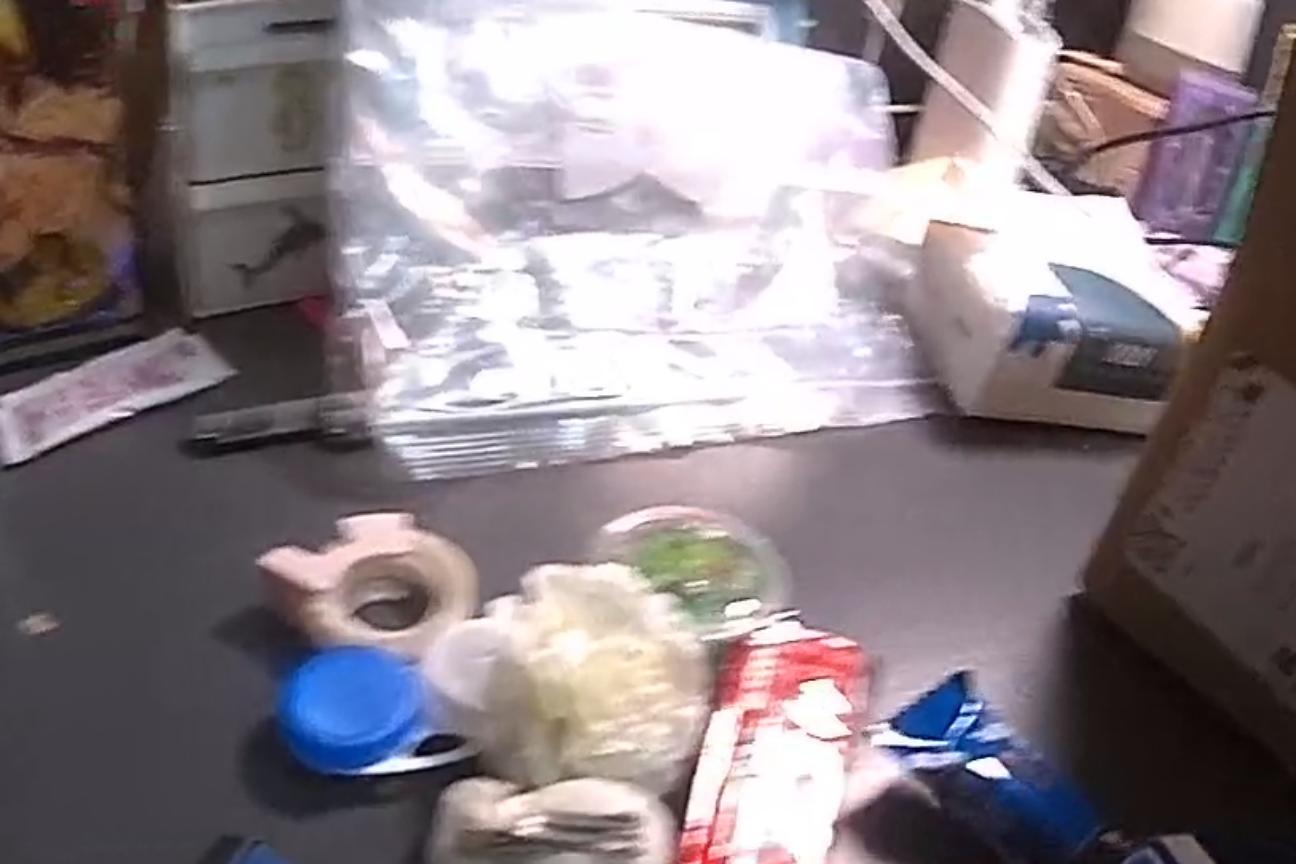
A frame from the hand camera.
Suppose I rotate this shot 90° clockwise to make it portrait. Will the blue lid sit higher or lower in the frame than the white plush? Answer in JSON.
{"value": "higher"}

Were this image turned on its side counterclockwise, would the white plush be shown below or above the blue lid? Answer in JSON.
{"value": "above"}

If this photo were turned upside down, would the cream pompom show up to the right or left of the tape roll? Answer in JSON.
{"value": "left"}

